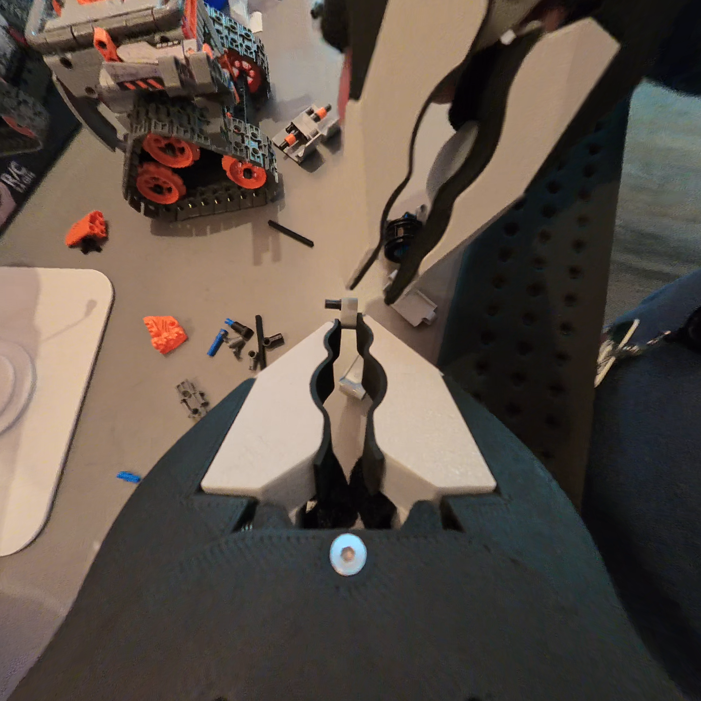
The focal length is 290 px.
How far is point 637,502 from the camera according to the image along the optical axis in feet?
0.55

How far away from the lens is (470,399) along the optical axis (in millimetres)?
86

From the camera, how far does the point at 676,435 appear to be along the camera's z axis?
156 millimetres

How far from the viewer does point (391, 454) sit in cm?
7.0

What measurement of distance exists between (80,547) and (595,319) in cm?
39.0

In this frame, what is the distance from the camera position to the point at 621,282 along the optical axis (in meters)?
1.27

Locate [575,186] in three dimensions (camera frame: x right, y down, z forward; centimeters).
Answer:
(16.9, -12.3, 22.1)

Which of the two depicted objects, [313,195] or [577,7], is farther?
[313,195]

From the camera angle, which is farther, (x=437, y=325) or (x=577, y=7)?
(x=437, y=325)

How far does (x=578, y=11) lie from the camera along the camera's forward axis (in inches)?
3.29

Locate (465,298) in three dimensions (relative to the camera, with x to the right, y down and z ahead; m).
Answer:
(0.082, -0.037, 0.210)

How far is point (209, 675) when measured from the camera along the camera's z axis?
38 millimetres

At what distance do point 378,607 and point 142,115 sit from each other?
293mm

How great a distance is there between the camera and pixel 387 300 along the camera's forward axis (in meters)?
0.14

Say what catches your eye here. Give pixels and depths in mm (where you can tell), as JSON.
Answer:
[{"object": "grey panel", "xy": [413, 307], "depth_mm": 230}, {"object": "black axle", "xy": [290, 233], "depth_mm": 253}, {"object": "small grey connector", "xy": [349, 309], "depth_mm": 140}, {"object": "grey table", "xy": [190, 417]}, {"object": "white base plate", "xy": [45, 379], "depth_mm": 241}]

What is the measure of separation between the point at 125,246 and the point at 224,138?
0.16m

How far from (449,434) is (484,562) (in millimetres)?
30

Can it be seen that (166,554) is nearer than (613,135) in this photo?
Yes
